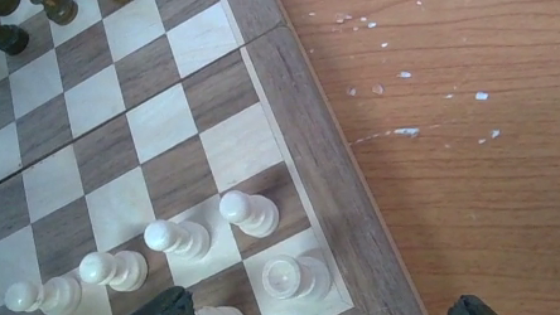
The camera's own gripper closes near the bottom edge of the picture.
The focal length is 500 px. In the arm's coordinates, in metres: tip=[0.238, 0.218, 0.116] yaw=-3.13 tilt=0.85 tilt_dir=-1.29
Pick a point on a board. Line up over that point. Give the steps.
Board: pixel (177, 97)
Where the gripper would land: (398, 313)
Error right in the picture ~ -0.094 m
Error up in the picture ~ 0.093 m
Picture right, in the arm's axes = (cos(yaw), sin(yaw)) = (cos(-3.13), sin(-3.13)) = (-1.000, -0.012)
Picture up, in the arm's axes = (-sin(yaw), cos(yaw)) = (0.012, -1.000)
Move = error right * picture right + error up * picture up = -0.094 * (-1.000, -0.012) + 0.093 * (0.012, -1.000) = (0.095, -0.092) m
New position = tip + move = (0.238, 0.218) + (0.095, -0.092) = (0.333, 0.126) m
Distance to move = sqrt(0.095**2 + (-0.092)**2) = 0.132 m
Lined up to begin with (within 0.02 m)? 0.132 >= 0.02, so no
